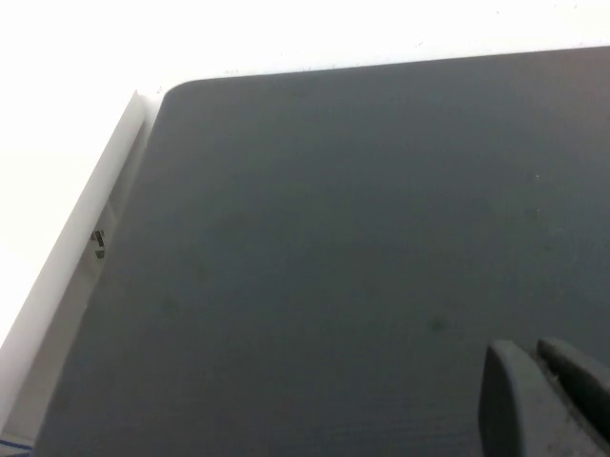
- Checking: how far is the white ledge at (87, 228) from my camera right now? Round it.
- About 48 centimetres from the camera.
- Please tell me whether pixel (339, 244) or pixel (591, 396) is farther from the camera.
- It would be pixel (339, 244).
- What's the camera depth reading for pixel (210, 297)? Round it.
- I'd estimate 35 centimetres.
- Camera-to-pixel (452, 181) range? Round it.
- Estimated at 42 centimetres.
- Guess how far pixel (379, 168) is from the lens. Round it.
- Roughly 44 centimetres.
